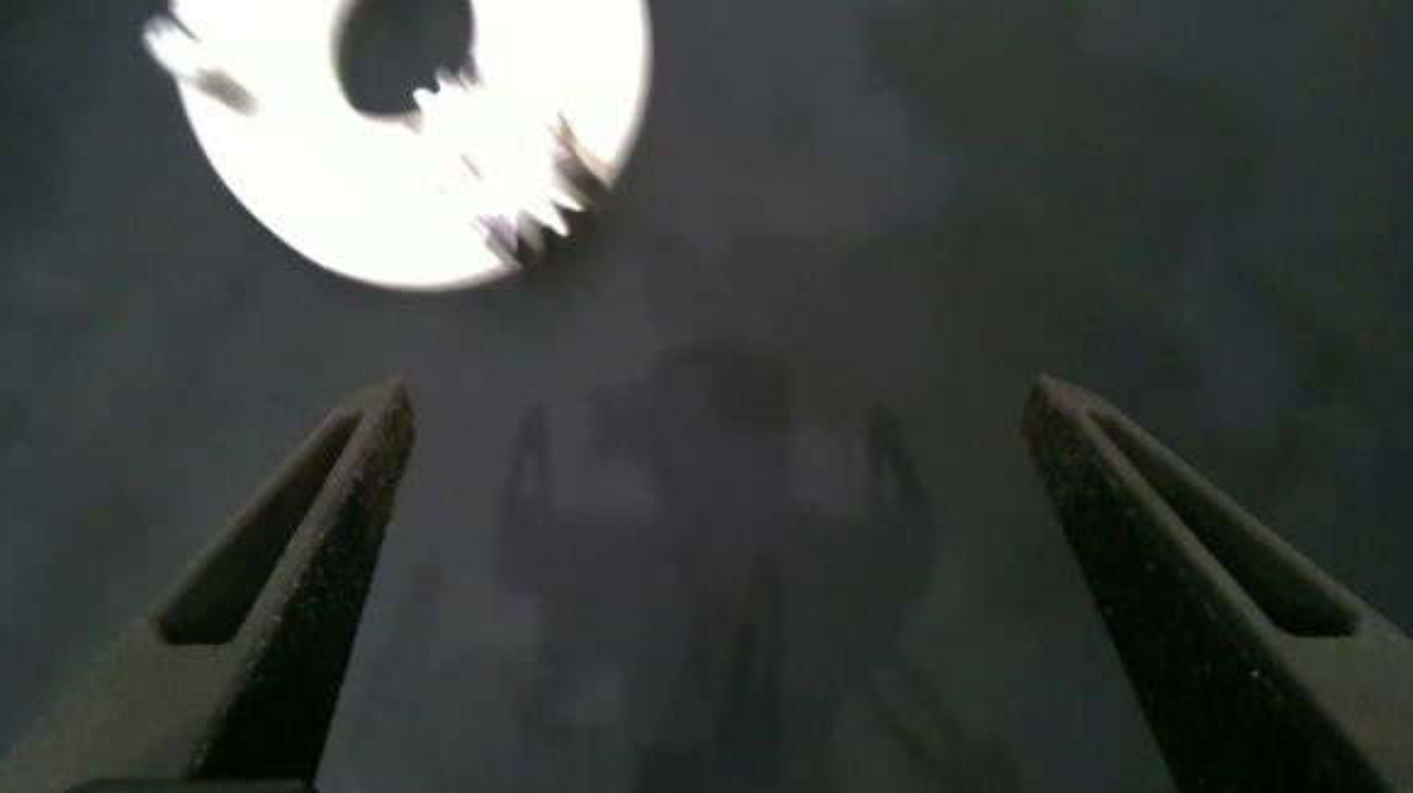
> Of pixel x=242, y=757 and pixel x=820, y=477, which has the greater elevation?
Pixel x=242, y=757 is higher.
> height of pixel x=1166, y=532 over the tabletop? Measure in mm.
It's 149 millimetres up.
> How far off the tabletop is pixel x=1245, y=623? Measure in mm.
Its height is 162 millimetres.
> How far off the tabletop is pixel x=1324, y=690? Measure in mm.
Its height is 170 millimetres.
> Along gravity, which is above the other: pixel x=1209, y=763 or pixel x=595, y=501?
Pixel x=1209, y=763 is higher.
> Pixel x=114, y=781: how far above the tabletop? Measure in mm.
It's 187 millimetres up.
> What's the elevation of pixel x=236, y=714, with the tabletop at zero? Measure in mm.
Its height is 178 millimetres.
